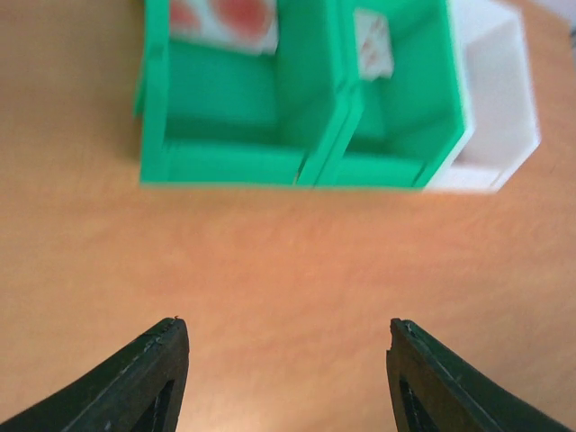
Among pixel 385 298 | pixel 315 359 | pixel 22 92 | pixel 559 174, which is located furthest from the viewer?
pixel 559 174

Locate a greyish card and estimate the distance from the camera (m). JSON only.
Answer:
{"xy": [373, 40], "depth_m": 0.324}

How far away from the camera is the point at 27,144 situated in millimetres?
205

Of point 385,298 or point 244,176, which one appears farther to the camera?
point 385,298

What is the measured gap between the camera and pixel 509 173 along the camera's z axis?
0.365 meters

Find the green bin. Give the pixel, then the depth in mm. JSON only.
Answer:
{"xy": [225, 162], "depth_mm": 222}

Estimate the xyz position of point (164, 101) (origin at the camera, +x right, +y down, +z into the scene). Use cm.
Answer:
(-6.1, -5.7, 17.7)

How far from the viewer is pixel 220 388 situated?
242 millimetres

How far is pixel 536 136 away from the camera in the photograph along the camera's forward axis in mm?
345

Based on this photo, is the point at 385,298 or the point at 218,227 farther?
the point at 385,298

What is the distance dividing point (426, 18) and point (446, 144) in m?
0.115

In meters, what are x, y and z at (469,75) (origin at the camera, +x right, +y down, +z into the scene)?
(0.208, -0.156, 0.394)

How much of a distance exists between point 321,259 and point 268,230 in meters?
0.054

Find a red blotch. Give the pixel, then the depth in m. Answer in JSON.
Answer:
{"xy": [225, 18], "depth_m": 0.259}

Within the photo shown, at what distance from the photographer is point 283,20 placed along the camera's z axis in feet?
0.925

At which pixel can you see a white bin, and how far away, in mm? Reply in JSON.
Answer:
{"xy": [495, 117], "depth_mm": 372}

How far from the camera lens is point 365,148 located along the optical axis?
13.09 inches

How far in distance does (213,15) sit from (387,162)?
6.75 inches

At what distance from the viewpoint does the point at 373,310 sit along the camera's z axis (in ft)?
1.036

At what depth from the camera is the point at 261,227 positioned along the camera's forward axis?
27.3 centimetres

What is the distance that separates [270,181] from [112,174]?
10.3 cm
